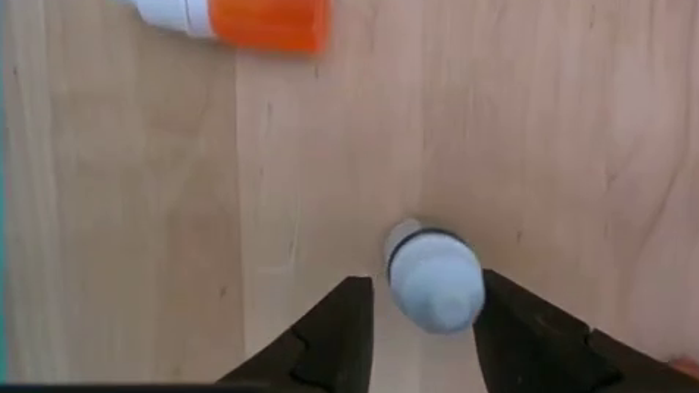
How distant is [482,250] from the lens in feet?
0.388

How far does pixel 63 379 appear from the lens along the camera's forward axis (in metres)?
0.127

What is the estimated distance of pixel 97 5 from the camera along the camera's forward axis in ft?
0.393

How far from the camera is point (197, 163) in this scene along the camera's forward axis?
4.77 inches

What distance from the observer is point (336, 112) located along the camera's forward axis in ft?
0.387

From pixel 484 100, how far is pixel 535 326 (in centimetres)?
6.2

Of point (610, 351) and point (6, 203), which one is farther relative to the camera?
point (6, 203)

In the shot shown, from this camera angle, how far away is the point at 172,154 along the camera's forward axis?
12.1cm

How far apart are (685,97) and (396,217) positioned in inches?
3.07

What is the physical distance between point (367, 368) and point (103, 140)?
87 millimetres

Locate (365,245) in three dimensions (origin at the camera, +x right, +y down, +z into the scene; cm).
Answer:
(0.4, 1.2, 12.0)

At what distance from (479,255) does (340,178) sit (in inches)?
1.59

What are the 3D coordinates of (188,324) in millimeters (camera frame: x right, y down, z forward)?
(-42, 33, 124)

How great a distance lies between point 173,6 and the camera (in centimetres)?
10.6

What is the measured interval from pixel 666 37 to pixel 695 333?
76 millimetres

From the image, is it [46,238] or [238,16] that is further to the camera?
[46,238]

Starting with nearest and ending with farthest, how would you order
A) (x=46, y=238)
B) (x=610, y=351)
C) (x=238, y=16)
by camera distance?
1. (x=610, y=351)
2. (x=238, y=16)
3. (x=46, y=238)

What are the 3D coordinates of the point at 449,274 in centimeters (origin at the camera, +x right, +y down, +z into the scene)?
(1.7, 1.4, 8.1)

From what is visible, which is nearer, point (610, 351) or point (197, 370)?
point (610, 351)

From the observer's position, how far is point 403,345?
12.1 centimetres

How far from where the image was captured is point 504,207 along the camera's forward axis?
0.117 meters

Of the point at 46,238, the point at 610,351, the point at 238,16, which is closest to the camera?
the point at 610,351

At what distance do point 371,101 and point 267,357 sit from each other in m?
0.071
